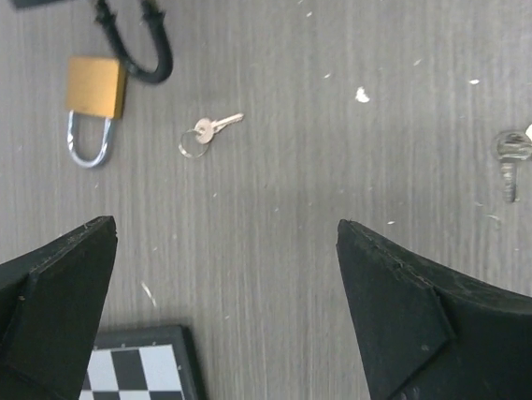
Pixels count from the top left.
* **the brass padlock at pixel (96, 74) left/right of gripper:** Left
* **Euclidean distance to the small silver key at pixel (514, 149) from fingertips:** 18 cm
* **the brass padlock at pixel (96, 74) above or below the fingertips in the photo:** Above
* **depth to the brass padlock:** 36 cm
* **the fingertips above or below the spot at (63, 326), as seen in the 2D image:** Above
